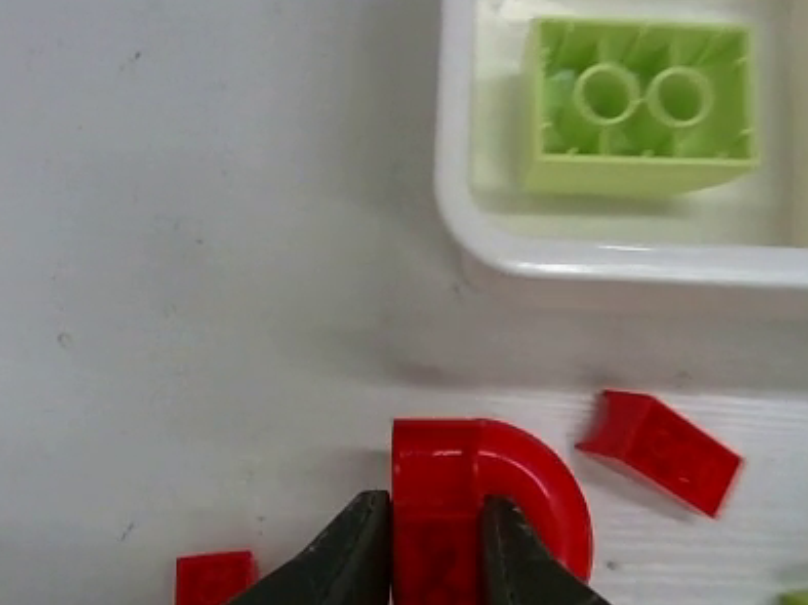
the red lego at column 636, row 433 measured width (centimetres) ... 1.6
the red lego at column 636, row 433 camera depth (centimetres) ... 17.1
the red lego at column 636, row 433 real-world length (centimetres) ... 3.4
